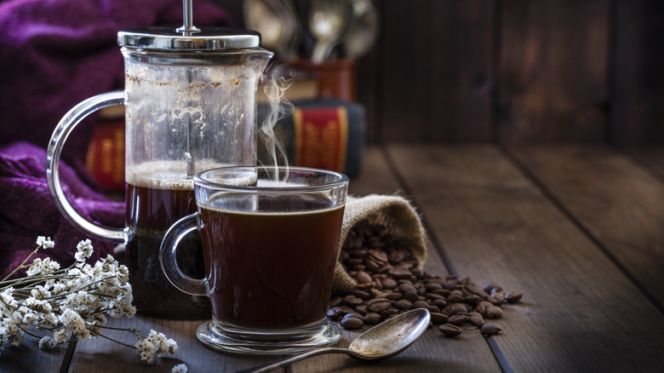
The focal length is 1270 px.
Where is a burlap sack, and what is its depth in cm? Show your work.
Position in the image: (386, 217)
Edges: (332, 281), (412, 206)
Apparent size = sqrt((412 - 332)^2 + (281 - 206)^2) = 110 px
Physical size: about 7.4 cm
Depth = focal length * physical size / apparent size = 1270 * 7.4 / 110 = 85.4 cm
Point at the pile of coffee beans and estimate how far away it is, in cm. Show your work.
Position in the image: (409, 287)
Edges: (345, 268), (501, 314)
Apparent size = sqrt((501 - 345)^2 + (314 - 268)^2) = 163 px
Physical size: about 10.3 cm
Depth = focal length * physical size / apparent size = 1270 * 10.3 / 163 = 80.3 cm
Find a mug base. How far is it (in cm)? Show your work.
Position in the image: (267, 339)
Edges: (197, 337), (340, 337)
Apparent size = 340 - 197 = 143 px
Physical size: about 8.1 cm
Depth = focal length * physical size / apparent size = 1270 * 8.1 / 143 = 71.9 cm
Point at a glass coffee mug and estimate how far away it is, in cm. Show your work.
Position in the image: (263, 256)
Edges: (258, 352), (268, 168)
Apparent size = sqrt((268 - 258)^2 + (352 - 168)^2) = 184 px
Physical size: about 10.3 cm
Depth = focal length * physical size / apparent size = 1270 * 10.3 / 184 = 71.1 cm
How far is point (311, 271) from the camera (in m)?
0.715
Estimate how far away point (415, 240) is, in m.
0.869
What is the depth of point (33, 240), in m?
0.853
